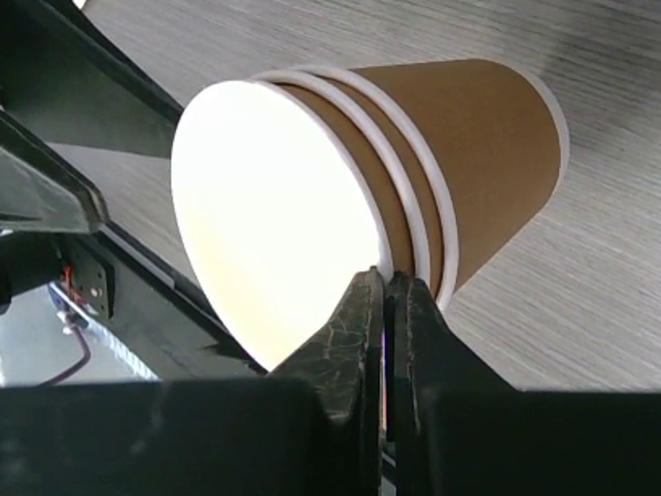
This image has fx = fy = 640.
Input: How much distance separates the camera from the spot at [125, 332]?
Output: 26.3 inches
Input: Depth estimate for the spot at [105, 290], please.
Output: 25.6 inches
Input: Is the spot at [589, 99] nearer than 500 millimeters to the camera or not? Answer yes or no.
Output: Yes
